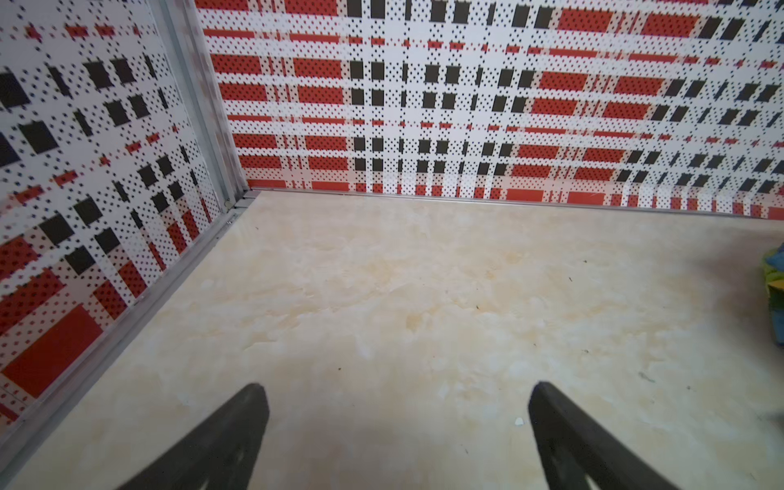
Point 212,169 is 3.3 centimeters above the work surface.
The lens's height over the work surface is 21.7 centimeters.
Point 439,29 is 21.8 centimeters above the work surface.
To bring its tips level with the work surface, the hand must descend 12.0 centimeters.
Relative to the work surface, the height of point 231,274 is 0.0 centimeters.
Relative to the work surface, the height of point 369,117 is 10.6 centimeters.
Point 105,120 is 13.3 centimeters above the work surface.
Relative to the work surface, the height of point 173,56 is 18.0 centimeters.
